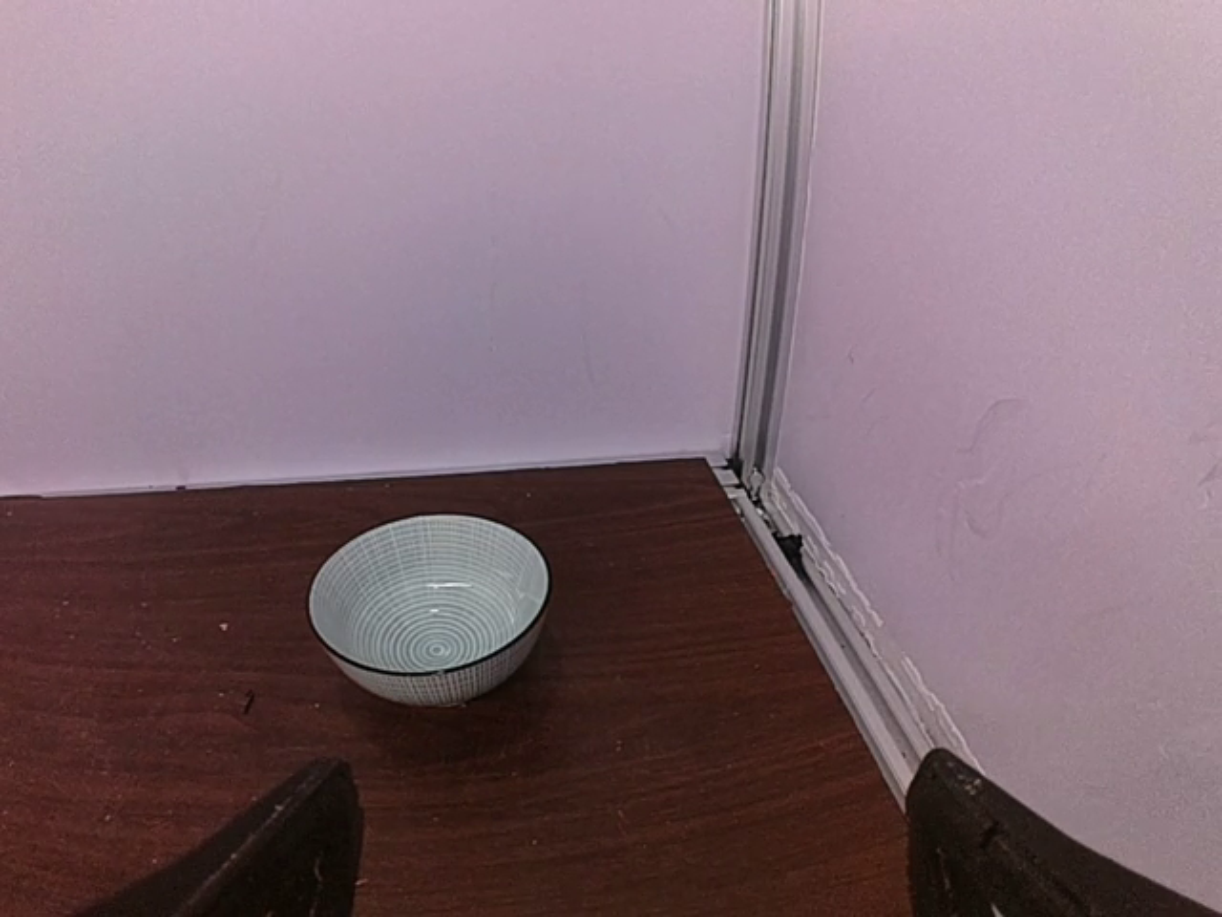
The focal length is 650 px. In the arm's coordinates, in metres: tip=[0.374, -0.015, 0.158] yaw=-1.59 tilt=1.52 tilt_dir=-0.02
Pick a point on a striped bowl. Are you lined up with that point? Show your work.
Striped bowl: pixel (430, 608)
Going straight down, the gripper lands: below the image
Offset right in the image ≈ -0.097 m
Offset up in the image ≈ 0.186 m
Image right, in the arm's axes = (cos(yaw), sin(yaw)) = (cos(-1.59), sin(-1.59)) = (-0.019, -1.000)
Image up, in the arm's axes = (-sin(yaw), cos(yaw)) = (1.000, -0.019)
Move = offset right × image right + offset up × image up = -0.097 × (-0.019, -1.000) + 0.186 × (1.000, -0.019) = (0.188, 0.093) m
New position = tip + move = (0.374, -0.015) + (0.188, 0.093) = (0.562, 0.078) m
Distance to move = √(0.188² + 0.093²) = 0.210 m
Lined up (within 0.02 m)? 0.210 ≥ 0.02, so no
